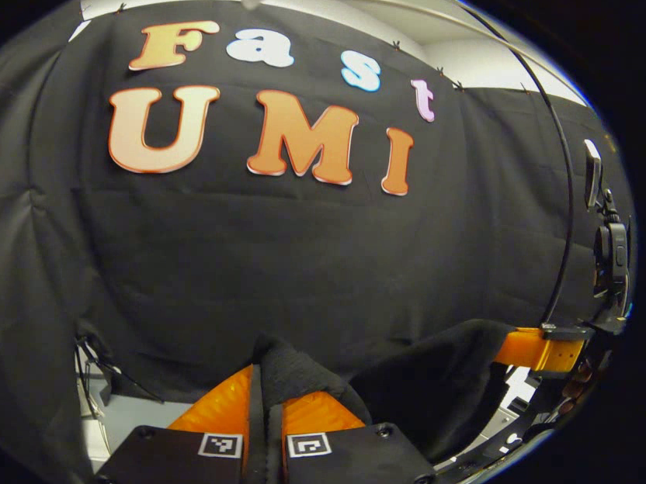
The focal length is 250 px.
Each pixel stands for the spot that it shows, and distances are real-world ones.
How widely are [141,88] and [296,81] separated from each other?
461 millimetres

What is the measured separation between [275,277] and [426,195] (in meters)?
0.733

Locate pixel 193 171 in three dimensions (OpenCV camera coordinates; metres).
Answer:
(-0.320, -0.214, 0.550)

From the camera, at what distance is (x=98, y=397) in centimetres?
49.3

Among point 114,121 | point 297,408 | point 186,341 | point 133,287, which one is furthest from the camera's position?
point 186,341

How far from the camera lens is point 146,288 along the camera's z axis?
0.587m

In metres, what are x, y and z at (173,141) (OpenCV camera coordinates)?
(-0.361, -0.303, 0.501)

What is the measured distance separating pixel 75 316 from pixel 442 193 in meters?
1.520

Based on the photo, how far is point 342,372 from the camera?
3.402 feet

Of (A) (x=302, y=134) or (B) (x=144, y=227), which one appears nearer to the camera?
(B) (x=144, y=227)

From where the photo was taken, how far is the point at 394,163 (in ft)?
2.882

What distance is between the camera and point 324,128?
702mm

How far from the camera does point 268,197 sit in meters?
0.661

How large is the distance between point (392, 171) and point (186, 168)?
69.9 cm

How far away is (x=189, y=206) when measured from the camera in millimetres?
574

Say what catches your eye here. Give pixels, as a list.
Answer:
- white hanger (390,0)
- black clothes (429,382)

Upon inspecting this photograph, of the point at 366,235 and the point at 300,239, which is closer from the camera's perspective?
the point at 300,239

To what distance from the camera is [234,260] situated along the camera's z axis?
667mm
